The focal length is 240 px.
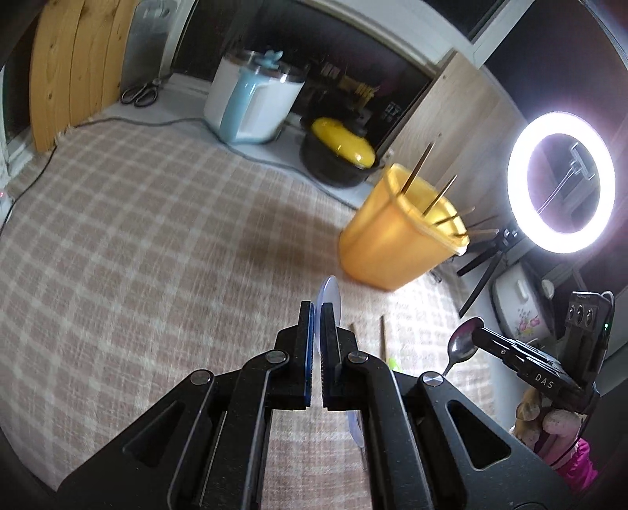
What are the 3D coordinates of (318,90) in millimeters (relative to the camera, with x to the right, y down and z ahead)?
(10, -389, 504)

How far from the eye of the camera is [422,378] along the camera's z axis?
0.210ft

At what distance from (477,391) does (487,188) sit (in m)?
0.537

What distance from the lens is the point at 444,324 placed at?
0.383 m

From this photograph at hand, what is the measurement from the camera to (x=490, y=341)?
17.5 cm

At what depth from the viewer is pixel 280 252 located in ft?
0.990

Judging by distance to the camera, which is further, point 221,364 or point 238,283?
point 238,283

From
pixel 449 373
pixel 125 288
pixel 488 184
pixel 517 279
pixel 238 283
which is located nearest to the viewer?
pixel 125 288

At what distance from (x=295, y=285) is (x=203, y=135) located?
31.0 cm

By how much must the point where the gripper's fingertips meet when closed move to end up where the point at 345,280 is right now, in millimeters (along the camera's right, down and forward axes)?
(43, 9, 198)

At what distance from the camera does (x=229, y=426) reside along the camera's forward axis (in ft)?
0.151

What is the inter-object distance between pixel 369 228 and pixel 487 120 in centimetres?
48.3

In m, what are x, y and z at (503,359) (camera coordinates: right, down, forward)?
(0.178, 0.105, 0.158)

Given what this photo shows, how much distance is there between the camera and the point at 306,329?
95mm

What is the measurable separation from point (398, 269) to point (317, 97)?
0.468 metres

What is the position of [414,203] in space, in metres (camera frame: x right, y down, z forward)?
(0.150, -0.067, 0.340)

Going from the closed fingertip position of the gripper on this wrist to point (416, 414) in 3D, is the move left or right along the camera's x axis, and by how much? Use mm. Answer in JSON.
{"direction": "right", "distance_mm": 33}

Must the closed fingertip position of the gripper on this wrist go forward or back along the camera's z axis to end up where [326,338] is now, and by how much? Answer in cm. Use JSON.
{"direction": "back", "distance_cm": 4.0}

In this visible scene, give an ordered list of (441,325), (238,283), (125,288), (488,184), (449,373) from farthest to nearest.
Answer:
(488,184) → (441,325) → (449,373) → (238,283) → (125,288)

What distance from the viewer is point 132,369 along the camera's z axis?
14.2cm

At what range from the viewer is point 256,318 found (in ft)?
0.770

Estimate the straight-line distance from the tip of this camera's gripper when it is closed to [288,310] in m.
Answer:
0.135

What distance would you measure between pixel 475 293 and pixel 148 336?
1.728ft

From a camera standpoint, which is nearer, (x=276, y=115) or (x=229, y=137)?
(x=229, y=137)

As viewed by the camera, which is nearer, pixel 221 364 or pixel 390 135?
pixel 221 364

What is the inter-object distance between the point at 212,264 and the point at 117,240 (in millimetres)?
115

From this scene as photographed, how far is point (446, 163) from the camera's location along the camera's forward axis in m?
0.515
